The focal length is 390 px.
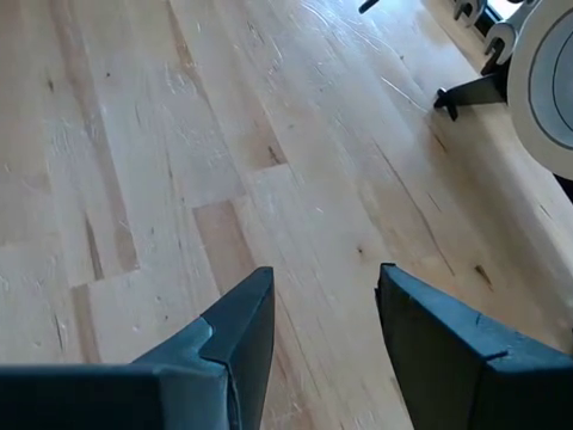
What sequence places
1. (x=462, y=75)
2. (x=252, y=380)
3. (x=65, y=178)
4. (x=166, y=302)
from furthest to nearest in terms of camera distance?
(x=462, y=75) → (x=65, y=178) → (x=166, y=302) → (x=252, y=380)

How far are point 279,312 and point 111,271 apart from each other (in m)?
0.114

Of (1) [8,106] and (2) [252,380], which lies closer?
(2) [252,380]

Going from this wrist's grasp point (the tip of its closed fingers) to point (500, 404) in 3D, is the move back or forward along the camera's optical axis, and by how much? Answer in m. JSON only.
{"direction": "back", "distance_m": 0.056}

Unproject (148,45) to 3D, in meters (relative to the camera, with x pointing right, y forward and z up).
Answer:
(-0.127, 0.357, 0.155)

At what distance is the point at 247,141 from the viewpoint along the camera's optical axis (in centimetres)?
32.6

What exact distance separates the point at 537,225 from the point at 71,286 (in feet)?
1.245

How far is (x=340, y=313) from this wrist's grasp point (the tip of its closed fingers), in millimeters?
171

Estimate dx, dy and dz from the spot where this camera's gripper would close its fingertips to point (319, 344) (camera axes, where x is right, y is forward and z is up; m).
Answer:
(0.009, 0.148, -0.067)

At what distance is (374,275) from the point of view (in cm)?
29.0

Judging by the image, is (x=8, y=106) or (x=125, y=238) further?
(x=8, y=106)

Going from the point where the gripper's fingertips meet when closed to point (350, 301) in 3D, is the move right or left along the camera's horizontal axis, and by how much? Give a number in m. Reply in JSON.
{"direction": "right", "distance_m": 0.033}

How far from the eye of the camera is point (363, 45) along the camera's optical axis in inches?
16.44

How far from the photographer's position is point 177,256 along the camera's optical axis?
26.8 centimetres

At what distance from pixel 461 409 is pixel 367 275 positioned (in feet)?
0.747

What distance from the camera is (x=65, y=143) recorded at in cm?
29.2

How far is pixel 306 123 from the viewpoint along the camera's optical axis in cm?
34.9

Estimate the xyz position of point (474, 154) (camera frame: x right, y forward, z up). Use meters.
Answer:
(0.183, 0.372, 0.059)

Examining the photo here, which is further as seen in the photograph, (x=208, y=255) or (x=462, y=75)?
(x=462, y=75)

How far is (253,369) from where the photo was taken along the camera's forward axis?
76mm

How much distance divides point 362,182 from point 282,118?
9.1cm

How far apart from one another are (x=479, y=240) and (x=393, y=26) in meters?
0.272

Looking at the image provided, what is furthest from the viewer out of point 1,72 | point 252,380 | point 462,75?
point 462,75

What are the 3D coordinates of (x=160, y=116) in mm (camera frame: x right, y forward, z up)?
(-104, 321, 81)

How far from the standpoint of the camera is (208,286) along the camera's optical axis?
0.262m

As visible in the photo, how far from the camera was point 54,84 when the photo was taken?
316mm

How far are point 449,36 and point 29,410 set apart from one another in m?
0.531
